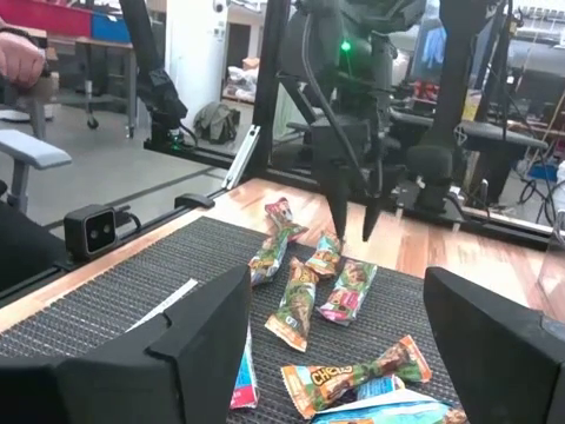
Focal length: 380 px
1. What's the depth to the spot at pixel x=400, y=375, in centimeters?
Somewhere near 31.2 centimeters.
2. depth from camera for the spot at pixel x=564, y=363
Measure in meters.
Around 0.056 meters.
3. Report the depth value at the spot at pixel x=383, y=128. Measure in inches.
Roughly 15.1 inches.
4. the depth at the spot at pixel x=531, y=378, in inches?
It's roughly 2.4 inches from the lens.
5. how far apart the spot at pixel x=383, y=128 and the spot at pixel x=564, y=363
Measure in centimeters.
It's about 34.9 centimeters.
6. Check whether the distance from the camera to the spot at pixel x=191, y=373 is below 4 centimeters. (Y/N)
N
